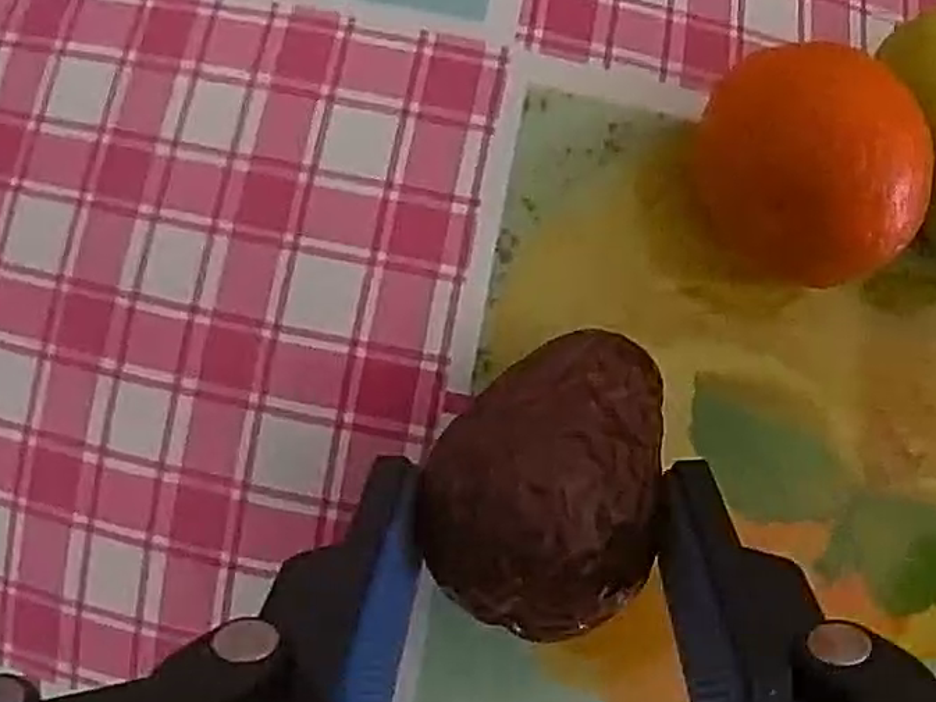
Query: To land on the small orange near (812,152), should the dark brown wrinkled avocado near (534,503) move up or down on screen?
Result: Up
Query: is the dark brown wrinkled avocado too wide for a gripper opening of 1 centimetre? (Y/N)
Result: Y
Query: Would a person carrying the dark brown wrinkled avocado over to the small orange near (812,152) have to move it toward the right or the left side of the photo?
Result: Right
